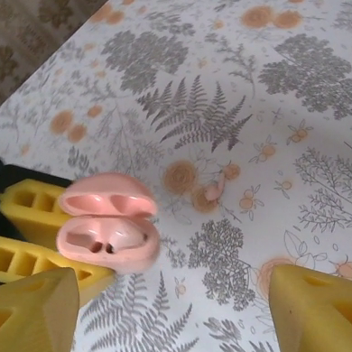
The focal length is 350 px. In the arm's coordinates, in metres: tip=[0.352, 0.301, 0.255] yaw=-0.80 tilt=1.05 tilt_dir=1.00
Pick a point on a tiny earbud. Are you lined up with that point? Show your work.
Tiny earbud: at (211, 193)
Where the gripper would land if it went straight down: (281, 340)
Error right in the image ≈ -0.046 m
Error up in the image ≈ 0.135 m
Image right, in the arm's axes = (cos(yaw), sin(yaw)) = (cos(-0.80), sin(-0.80)) = (0.697, -0.717)
Image up, in the arm's axes = (-sin(yaw), cos(yaw)) = (0.717, 0.697)
Move = error right × image right + error up × image up = -0.046 × (0.697, -0.717) + 0.135 × (0.717, 0.697) = (0.065, 0.127) m
Goal = tip + move = (0.352, 0.301) + (0.065, 0.127) = (0.417, 0.428) m
Length of the move = √(0.065² + 0.127²) = 0.143 m
Lined up (within 0.02 m)? 0.143 ≥ 0.02, so no
